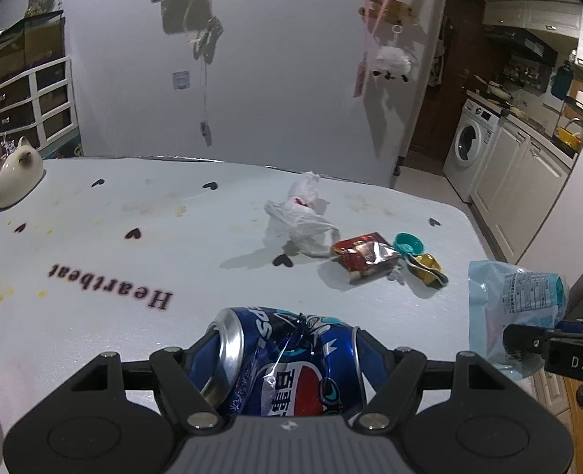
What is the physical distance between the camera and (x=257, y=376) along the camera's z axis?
0.12m

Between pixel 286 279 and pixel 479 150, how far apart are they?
232.9 centimetres

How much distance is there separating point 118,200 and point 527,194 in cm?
199.4

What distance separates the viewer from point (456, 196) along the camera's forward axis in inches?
90.01

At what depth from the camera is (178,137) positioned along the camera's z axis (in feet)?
2.82

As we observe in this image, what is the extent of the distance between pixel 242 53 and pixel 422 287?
2.370ft

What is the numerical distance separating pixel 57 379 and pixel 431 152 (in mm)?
3269

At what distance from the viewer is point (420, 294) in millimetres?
369

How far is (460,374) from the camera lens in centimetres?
7.2

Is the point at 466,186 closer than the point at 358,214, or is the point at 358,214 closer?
the point at 358,214

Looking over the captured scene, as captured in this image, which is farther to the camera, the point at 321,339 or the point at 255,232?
the point at 255,232

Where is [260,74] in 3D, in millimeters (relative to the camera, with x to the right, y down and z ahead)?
(-84, -454, 713)

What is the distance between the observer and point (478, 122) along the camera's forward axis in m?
1.93

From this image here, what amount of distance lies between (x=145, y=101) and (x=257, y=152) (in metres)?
0.41

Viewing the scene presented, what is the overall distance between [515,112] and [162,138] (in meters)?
2.55

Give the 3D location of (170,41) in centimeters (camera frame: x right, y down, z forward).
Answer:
(-34.3, -58.4, 65.4)

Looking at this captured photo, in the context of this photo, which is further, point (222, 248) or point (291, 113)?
point (291, 113)

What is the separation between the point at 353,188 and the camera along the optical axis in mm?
561

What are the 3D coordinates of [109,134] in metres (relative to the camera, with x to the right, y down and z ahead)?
(-0.653, -0.392, 0.859)

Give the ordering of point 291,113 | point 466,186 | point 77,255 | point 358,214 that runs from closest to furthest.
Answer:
point 77,255 → point 358,214 → point 291,113 → point 466,186

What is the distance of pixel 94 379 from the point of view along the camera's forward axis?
0.07m

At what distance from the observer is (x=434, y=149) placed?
2734 millimetres

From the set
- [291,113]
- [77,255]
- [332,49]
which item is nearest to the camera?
[77,255]
